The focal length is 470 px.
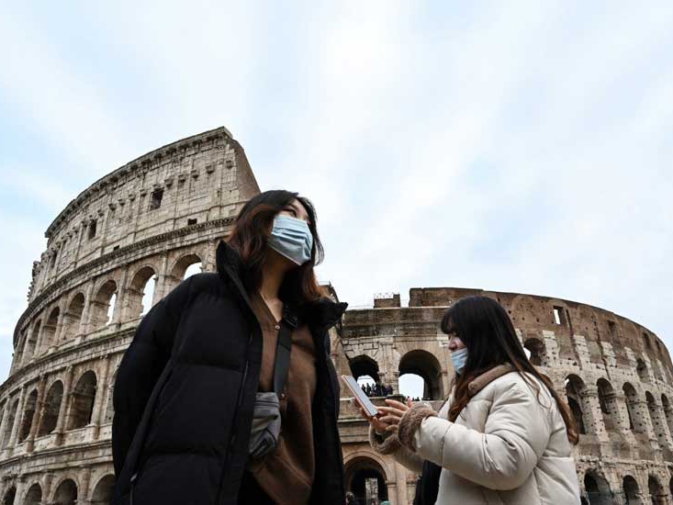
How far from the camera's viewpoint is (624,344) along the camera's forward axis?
22485 mm

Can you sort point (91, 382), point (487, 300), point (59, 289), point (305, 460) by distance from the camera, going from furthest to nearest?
point (59, 289)
point (91, 382)
point (487, 300)
point (305, 460)

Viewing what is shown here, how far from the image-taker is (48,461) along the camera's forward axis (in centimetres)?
1597

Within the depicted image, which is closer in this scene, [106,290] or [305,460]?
[305,460]

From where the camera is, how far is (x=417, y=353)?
59.8 feet

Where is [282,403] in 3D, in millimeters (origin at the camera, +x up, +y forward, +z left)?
(-593, 1859, 213)

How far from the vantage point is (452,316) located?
2.53m

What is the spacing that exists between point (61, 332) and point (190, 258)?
6748 mm

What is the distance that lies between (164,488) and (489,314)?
1669mm

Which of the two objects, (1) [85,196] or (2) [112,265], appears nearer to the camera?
(2) [112,265]

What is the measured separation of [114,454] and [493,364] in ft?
5.42

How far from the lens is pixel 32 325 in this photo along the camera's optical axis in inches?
887

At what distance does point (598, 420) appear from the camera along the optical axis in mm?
19362

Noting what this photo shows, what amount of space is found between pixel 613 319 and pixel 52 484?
24.2 m

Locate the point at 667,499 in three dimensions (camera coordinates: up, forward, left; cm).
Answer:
(-993, 1937, -1334)

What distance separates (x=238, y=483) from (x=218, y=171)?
62.5 feet

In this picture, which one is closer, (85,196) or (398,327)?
(398,327)

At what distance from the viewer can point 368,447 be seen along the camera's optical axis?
1421 cm

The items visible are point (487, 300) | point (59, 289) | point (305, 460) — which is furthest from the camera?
point (59, 289)

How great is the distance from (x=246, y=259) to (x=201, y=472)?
91 centimetres

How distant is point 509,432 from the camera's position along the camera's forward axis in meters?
1.87

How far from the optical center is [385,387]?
1610 centimetres

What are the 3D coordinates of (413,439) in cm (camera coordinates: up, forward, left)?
(-81, 207, -33)
